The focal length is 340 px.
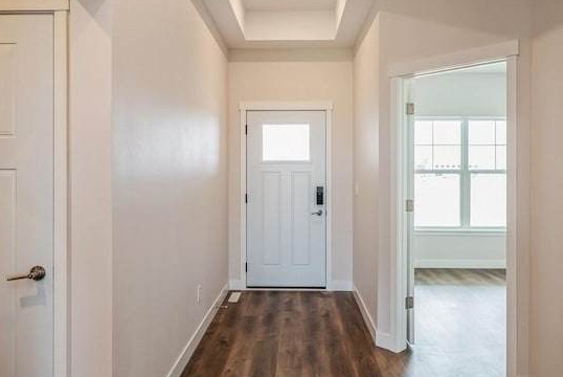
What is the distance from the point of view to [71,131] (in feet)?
4.79

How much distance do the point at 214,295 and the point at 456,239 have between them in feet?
11.9

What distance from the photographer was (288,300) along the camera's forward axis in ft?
12.4

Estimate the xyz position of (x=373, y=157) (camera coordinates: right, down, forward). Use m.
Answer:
(0.79, -0.27, 2.92)

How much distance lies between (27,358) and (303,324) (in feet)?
7.10

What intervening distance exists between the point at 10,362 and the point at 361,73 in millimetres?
3378

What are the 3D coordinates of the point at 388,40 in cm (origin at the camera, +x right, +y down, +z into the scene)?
(85, -117, 265)

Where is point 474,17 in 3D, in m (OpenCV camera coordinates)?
(1.28, -1.13, 2.21)

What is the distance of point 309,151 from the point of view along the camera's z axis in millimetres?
4038

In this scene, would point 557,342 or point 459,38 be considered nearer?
point 557,342

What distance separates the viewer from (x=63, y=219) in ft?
4.88

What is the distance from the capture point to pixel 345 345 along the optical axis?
9.15 ft

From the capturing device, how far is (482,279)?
4509 millimetres

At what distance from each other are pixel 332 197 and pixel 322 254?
694mm

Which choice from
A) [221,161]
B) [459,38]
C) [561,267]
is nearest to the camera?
[561,267]

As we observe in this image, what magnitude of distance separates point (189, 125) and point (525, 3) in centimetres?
235

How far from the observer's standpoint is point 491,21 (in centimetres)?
214

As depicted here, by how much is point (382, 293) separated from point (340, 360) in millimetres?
598

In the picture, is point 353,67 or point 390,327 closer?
point 390,327

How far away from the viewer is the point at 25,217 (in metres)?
1.51

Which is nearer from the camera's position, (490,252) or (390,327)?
(390,327)

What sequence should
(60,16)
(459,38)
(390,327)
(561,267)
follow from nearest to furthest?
(60,16), (561,267), (459,38), (390,327)

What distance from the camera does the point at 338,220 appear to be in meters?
4.05
